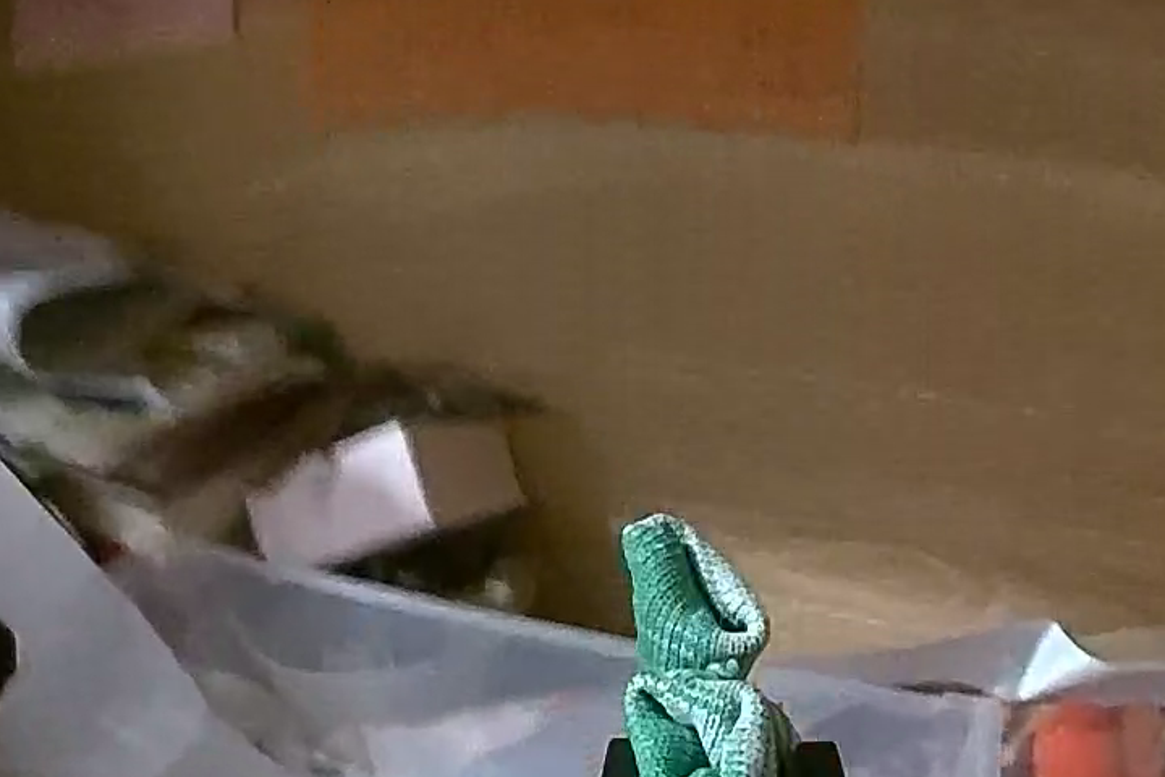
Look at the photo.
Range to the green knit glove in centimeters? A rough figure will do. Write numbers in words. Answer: Ten centimetres
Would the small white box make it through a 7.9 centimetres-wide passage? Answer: Yes
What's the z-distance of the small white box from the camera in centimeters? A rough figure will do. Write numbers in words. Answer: Thirty-one centimetres
